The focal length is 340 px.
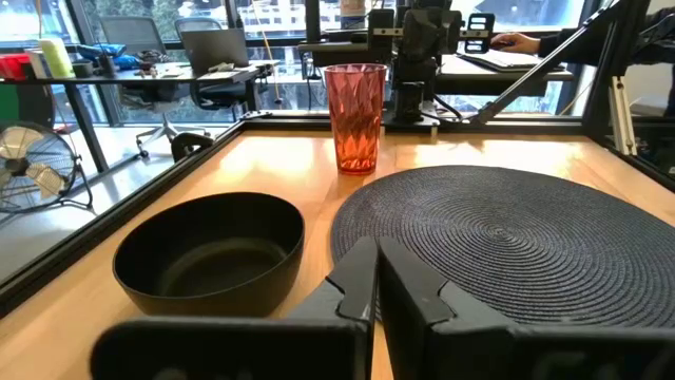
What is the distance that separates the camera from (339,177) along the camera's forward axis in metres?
0.518

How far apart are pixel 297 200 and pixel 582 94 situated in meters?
0.618

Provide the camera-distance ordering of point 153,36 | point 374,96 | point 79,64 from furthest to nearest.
point 153,36, point 79,64, point 374,96

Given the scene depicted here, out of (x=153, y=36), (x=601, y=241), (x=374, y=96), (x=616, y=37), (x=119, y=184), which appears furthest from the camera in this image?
(x=153, y=36)

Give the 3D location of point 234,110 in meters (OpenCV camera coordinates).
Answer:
(-0.860, -0.672, 2.766)

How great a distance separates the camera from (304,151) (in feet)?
2.040

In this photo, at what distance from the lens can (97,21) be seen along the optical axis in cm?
308.5

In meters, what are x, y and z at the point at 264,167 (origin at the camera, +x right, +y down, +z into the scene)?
(-0.126, -0.043, 0.564)

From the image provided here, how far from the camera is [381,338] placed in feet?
0.845

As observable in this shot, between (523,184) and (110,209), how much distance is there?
0.548 meters

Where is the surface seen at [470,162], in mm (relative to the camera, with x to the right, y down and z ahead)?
(214, -51, 558)

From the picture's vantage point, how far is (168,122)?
311.1 cm

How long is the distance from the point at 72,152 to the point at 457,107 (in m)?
2.302

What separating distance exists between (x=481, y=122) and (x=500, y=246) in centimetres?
40.6

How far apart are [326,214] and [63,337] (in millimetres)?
268

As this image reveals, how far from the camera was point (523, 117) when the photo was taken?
70.7 cm

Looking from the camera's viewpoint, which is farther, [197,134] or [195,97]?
[195,97]

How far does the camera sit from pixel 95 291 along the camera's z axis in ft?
1.005

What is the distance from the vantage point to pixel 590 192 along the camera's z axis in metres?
0.448

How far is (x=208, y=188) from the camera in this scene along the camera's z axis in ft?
1.624

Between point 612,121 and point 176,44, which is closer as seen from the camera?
point 612,121

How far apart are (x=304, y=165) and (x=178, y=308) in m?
0.361
